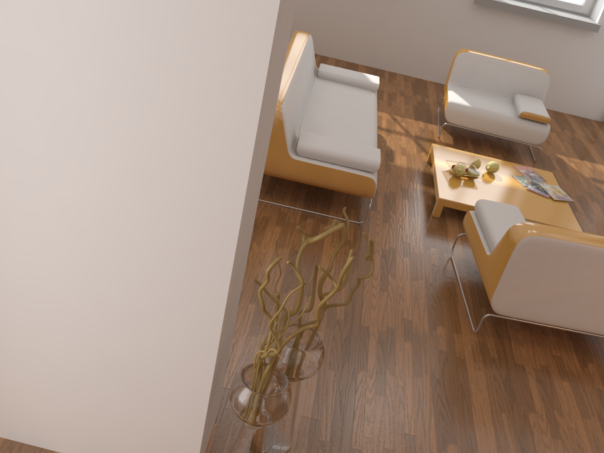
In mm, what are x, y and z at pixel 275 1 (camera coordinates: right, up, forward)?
(-59, 489, 1387)

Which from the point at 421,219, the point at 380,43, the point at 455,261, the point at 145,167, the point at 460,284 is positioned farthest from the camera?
the point at 380,43

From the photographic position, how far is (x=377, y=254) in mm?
3833

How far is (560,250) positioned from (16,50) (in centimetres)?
249

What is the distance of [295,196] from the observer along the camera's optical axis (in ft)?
14.0

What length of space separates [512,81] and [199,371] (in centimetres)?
501

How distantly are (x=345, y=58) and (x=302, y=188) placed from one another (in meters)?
3.46

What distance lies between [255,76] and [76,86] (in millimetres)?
448

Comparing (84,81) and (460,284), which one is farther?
(460,284)

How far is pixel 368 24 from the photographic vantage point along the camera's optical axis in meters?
7.15

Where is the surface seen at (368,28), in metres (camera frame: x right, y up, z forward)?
(0.74, 2.22, 7.17)

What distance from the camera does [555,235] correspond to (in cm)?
302

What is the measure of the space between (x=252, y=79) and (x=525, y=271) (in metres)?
2.09

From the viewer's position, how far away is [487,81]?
6036 millimetres

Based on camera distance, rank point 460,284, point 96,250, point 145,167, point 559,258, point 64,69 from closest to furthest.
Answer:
point 64,69 → point 145,167 → point 96,250 → point 559,258 → point 460,284

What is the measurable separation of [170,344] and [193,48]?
90 centimetres

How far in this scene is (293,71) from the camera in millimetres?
4409

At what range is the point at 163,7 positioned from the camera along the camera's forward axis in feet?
4.67

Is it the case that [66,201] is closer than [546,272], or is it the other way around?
[66,201]

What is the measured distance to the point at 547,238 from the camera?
300cm

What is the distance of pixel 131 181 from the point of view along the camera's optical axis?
5.41 feet

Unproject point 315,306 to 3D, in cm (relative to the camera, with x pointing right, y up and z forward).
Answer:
(7, -41, 326)

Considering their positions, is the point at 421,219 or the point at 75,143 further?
the point at 421,219
